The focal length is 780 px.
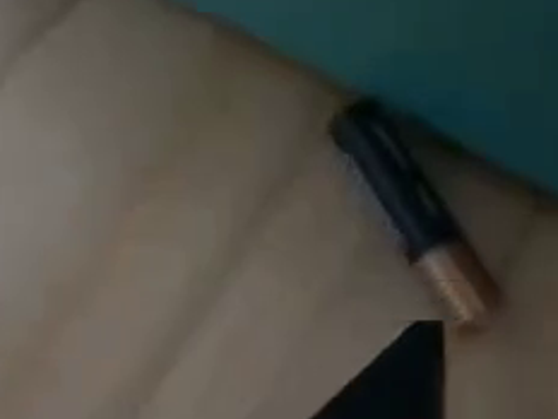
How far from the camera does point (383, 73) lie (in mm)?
118

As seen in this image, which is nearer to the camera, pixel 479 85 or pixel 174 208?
pixel 479 85

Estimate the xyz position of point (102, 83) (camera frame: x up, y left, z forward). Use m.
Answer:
(0.023, 0.031, 0.150)

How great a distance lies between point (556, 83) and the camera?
90mm

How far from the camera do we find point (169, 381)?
0.416ft

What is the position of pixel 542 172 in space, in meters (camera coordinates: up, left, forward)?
(0.006, -0.041, 0.117)

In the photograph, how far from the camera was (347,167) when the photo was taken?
5.43 inches

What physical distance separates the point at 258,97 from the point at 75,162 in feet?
0.11

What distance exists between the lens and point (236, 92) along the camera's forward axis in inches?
5.78

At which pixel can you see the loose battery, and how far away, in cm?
(410, 215), 12.7 cm

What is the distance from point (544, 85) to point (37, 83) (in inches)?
3.75

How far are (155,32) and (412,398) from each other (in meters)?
0.10

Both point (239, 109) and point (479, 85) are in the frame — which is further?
point (239, 109)

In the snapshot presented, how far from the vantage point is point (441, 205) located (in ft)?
0.42

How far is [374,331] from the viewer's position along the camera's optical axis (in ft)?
0.42

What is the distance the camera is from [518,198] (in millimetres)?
134
